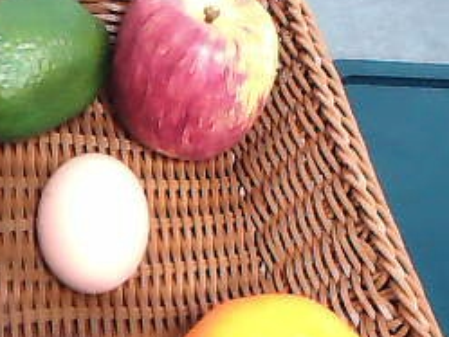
[request] Hmm, which would you say is smaller in real life, the red-yellow apple at (197, 51) or the egg at (92, 222)?
[reply] egg
[request] Which direction, right or left, would a robot push the green fruit at (20, 63) to get it to the red-yellow apple at (197, 51)?
[reply] right
[request] Is the wicker basket at (285, 213) sitting left or right of the egg at (92, 222) in the photo?
[reply] right
[request] Answer down or up: on screen, which way is the red-yellow apple at (197, 51) from the wicker basket at (285, 213)?
[reply] up
